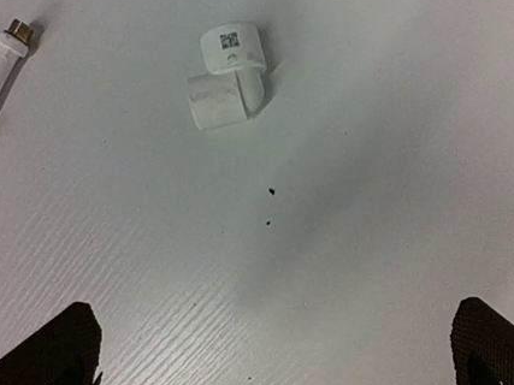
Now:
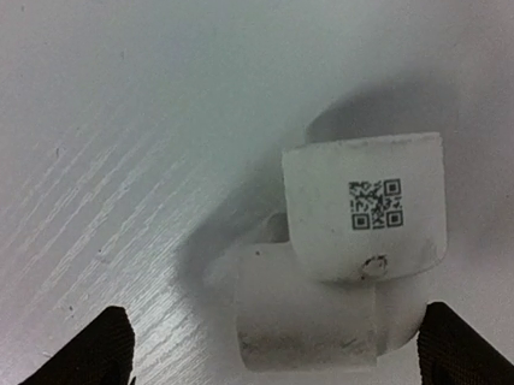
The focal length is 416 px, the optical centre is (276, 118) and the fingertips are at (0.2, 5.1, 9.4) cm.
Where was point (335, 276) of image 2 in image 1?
[219, 66]
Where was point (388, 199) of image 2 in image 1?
[233, 38]
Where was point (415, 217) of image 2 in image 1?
[244, 43]
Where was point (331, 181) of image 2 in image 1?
[214, 37]
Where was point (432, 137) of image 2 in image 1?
[250, 22]
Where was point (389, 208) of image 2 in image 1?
[234, 41]
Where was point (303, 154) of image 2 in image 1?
[206, 34]
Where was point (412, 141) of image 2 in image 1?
[241, 22]
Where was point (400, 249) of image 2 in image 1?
[240, 53]
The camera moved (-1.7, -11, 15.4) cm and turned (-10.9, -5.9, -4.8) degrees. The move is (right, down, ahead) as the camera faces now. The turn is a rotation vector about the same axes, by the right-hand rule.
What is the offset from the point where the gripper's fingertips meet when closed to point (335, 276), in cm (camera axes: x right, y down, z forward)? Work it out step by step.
In image 1: (219, 66)
Lens distortion: small
Without the rotation = (219, 66) rotated by (10.9, 5.9, 4.8) degrees = (269, -20)
Shift in y = -20 - 276 = -296 px
Pixels from centre = -20 - 118 = -138 px
Depth = (focal length · move down - pixels from centre · move ahead) / shift = (416 · (-11) - (-138) · 15.4) / (-296) = (-4576 - (-2125.2)) / (-296) = -2450.8 / (-296) = 8.3 cm
Right of the camera ≈ 1.2 cm
Down from the camera ≈ 3.3 cm
From the fingertips = (right, down, depth) - fingertips = (1.2, 3.3, 8.3) - (0.2, 5.1, 9.4) = (1.0, -1.8, -1.1) cm
Between the fingers? no
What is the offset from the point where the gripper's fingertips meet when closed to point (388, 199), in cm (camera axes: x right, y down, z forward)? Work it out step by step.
In image 1: (233, 38)
Lens distortion: small
Without the rotation = (233, 38) rotated by (10.9, 5.9, 4.8) degrees = (285, -49)
Shift in y = -49 - 199 = -248 px
Pixels from centre = -49 - 118 = -167 px
Depth = (focal length · move down - pixels from centre · move ahead) / shift = (416 · (-11) - (-167) · 15.4) / (-248) = (-4576 - (-2571.8)) / (-248) = -2004.2 / (-248) = 8.1 cm
Right of the camera = (x - centre x) · depth / focal length = (388 - 276) · 8.1 / 416 = 2.2 cm
Down from the camera = (y - centre y) · depth / focal length = (199 - 118) · 8.1 / 416 = 1.6 cm
From the fingertips = (right, down, depth) - fingertips = (2.2, 1.6, 8.1) - (0.2, 5.1, 9.4) = (2.0, -3.5, -1.3) cm
Between the fingers? no
